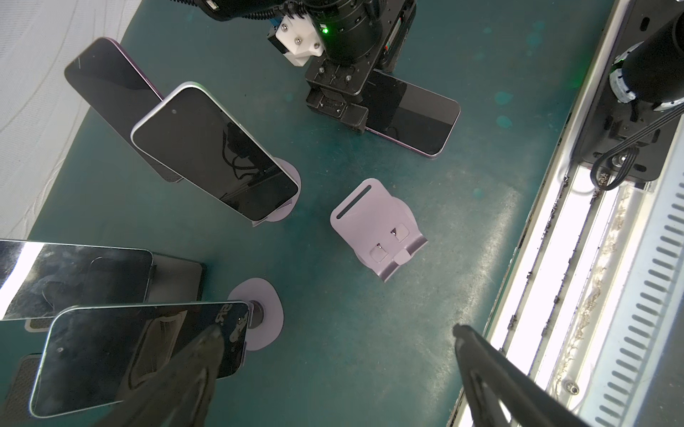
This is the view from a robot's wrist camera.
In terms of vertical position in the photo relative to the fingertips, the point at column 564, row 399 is further down.
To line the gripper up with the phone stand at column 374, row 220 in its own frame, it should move 1.4 in right and 0.8 in down.
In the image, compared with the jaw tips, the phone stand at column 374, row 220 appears higher.
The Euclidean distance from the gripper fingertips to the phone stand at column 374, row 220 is 5.3 in.
